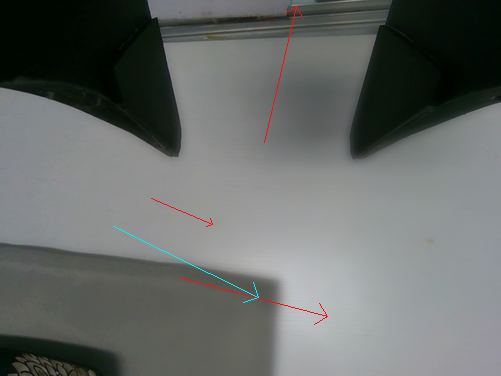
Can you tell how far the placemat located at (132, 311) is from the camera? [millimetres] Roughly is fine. roughly 301 millimeters
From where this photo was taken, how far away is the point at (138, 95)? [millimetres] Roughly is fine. roughly 94 millimeters
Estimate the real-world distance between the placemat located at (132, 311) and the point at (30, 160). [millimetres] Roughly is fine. roughly 219 millimeters
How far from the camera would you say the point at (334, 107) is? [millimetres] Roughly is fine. roughly 311 millimeters
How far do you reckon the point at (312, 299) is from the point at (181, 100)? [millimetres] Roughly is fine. roughly 248 millimeters
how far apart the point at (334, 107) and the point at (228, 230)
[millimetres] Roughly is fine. roughly 164 millimeters
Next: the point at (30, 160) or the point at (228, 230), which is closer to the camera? the point at (228, 230)
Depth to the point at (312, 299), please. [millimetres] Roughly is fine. roughly 284 millimeters
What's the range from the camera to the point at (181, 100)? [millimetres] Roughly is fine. roughly 340 millimeters
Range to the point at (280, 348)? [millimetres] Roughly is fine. roughly 282 millimeters
